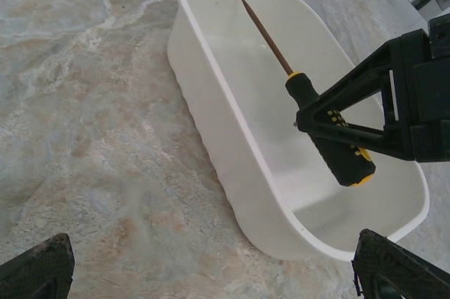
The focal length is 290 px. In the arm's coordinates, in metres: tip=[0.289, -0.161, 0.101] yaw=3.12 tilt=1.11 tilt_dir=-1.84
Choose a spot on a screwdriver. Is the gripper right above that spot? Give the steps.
Screwdriver: at (350, 165)
Where the gripper would land: (139, 285)
Offset right in the image ≈ 0.114 m
Offset up in the image ≈ 0.070 m
Image right, in the arm's axes = (cos(yaw), sin(yaw)) = (cos(3.12), sin(3.12)) = (-1.000, 0.022)
Image up, in the arm's axes = (-sin(yaw), cos(yaw)) = (-0.022, -1.000)
Move = offset right * image right + offset up * image up = 0.114 * (-1.000, 0.022) + 0.070 * (-0.022, -1.000) = (-0.116, -0.067) m
Goal = tip + move = (0.289, -0.161) + (-0.116, -0.067) = (0.173, -0.228) m
Length of the move = sqrt((-0.116)^2 + (-0.067)^2) = 0.134 m
Lined up (within 0.02 m)? 0.134 >= 0.02, so no
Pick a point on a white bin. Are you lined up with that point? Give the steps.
White bin: at (213, 34)
Where the gripper would land: (139, 285)
Offset right in the image ≈ 0.042 m
Offset up in the image ≈ 0.235 m
Image right, in the arm's axes = (cos(yaw), sin(yaw)) = (cos(3.12), sin(3.12)) = (-1.000, 0.022)
Image up, in the arm's axes = (-sin(yaw), cos(yaw)) = (-0.022, -1.000)
Move = offset right * image right + offset up * image up = 0.042 * (-1.000, 0.022) + 0.235 * (-0.022, -1.000) = (-0.047, -0.234) m
Goal = tip + move = (0.289, -0.161) + (-0.047, -0.234) = (0.242, -0.395) m
Length of the move = sqrt((-0.047)^2 + (-0.234)^2) = 0.239 m
Lined up (within 0.02 m)? 0.239 >= 0.02, so no
